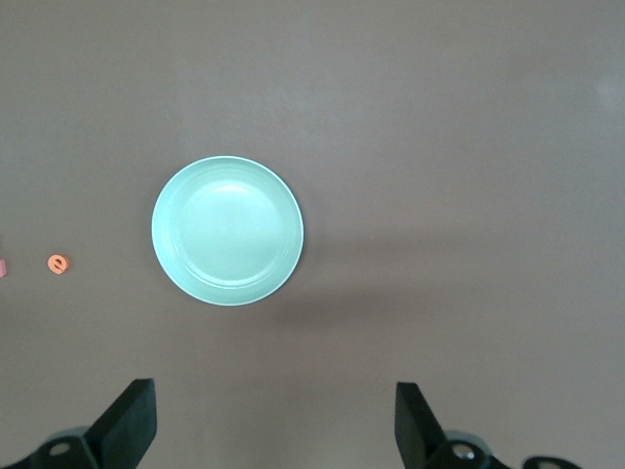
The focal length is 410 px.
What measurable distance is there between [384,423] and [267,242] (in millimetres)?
318

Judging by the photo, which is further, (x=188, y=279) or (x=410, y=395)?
(x=188, y=279)

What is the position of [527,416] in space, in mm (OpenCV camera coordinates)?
(315, 267, 592)

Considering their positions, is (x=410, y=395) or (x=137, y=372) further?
(x=137, y=372)

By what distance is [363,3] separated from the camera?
0.51 meters

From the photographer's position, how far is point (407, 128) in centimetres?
53.6

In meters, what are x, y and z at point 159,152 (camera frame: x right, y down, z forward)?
(-0.203, -0.109, 0.539)

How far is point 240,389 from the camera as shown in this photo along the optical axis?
0.59 m

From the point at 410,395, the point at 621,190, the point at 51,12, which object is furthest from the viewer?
the point at 621,190

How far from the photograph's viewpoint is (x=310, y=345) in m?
0.58

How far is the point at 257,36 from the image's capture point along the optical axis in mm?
518

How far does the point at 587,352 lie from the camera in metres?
0.58

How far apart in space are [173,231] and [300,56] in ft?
0.93

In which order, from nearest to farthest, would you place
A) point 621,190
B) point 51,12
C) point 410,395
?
point 410,395
point 51,12
point 621,190

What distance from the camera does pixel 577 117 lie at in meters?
0.54

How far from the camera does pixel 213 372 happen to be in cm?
58.6

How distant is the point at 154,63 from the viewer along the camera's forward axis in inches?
20.54

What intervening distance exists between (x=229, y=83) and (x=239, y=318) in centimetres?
31.7

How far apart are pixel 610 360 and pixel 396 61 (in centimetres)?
51.5

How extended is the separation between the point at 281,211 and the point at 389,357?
259mm

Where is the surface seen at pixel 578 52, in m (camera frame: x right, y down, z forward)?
(0.337, -0.231, 0.522)

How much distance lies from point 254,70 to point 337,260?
10.74 inches

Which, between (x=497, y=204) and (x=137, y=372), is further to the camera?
(x=137, y=372)
